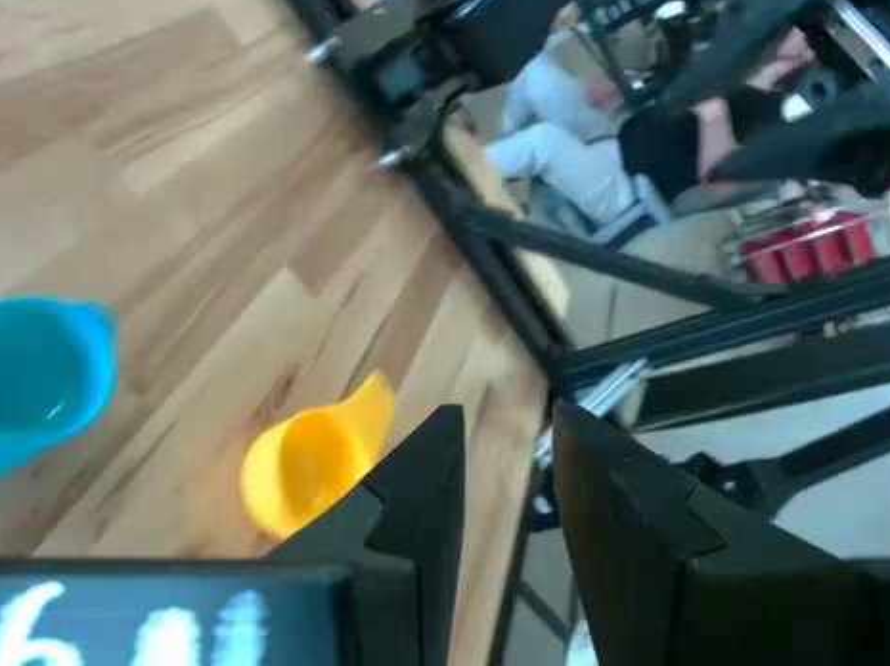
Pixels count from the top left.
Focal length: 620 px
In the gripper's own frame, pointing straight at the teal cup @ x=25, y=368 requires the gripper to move down.
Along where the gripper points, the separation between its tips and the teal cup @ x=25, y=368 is 14.0 cm.
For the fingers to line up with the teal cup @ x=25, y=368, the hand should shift 19.3 cm left.
